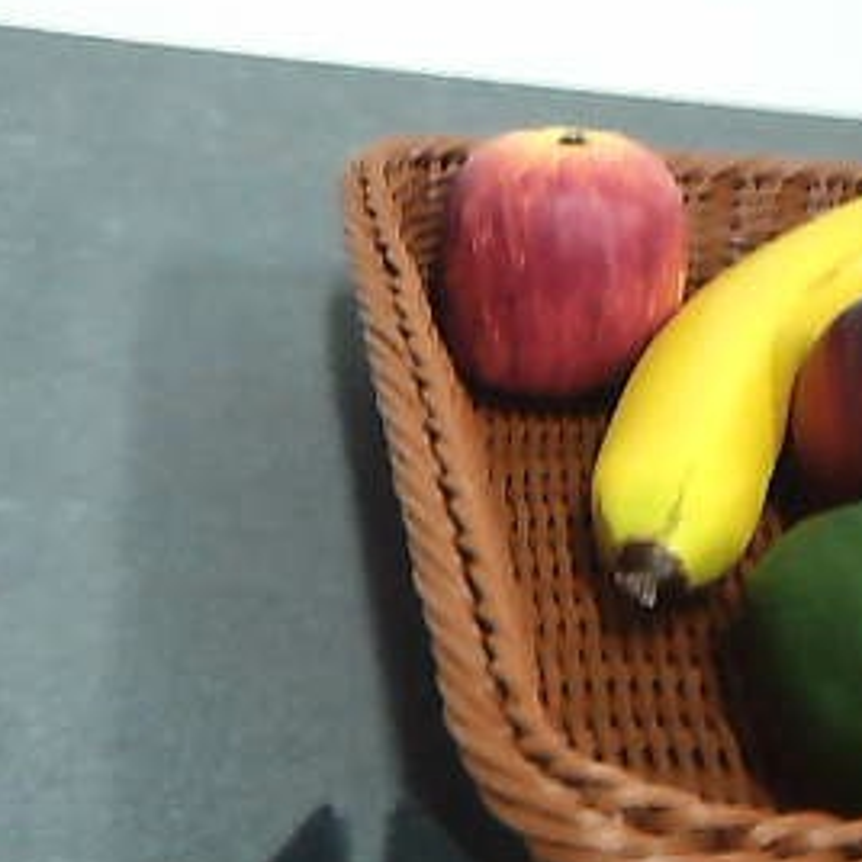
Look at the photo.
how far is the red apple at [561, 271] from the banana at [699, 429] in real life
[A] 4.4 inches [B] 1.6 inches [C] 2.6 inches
C
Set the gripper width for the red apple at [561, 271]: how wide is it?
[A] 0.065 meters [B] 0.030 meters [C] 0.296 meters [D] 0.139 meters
A
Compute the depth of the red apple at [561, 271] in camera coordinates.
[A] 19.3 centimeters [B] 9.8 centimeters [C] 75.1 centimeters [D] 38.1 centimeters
D
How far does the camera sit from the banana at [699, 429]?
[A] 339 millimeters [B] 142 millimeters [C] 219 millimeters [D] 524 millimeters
A
